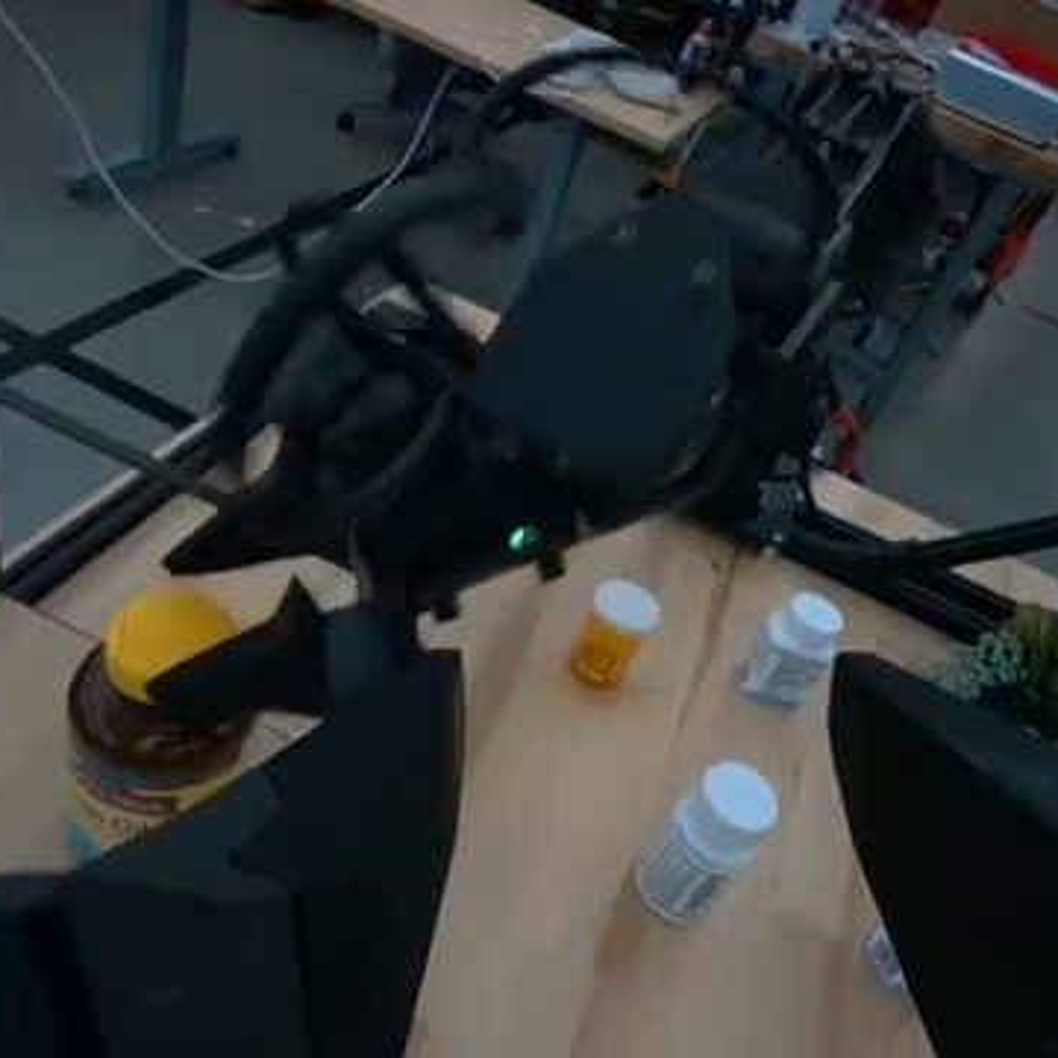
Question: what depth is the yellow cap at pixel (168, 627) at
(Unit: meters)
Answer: 0.360

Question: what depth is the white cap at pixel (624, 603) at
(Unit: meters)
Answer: 0.638

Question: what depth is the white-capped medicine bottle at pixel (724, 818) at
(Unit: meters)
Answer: 0.495

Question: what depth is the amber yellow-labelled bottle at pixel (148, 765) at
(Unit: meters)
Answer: 0.360

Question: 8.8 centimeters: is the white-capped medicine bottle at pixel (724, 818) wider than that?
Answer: No.

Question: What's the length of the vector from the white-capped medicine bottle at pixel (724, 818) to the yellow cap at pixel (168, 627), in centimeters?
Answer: 29.0

